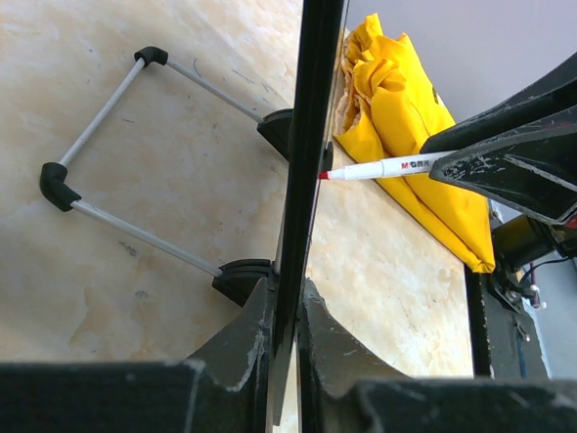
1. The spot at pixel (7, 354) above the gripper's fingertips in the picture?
No.
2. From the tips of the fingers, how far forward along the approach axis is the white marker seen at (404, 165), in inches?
Close to 3.5 in.
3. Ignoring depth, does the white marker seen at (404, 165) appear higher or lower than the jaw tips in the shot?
In the shot, the white marker seen at (404, 165) appears higher than the jaw tips.
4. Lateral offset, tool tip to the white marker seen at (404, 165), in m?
0.062 m to the right, approximately.
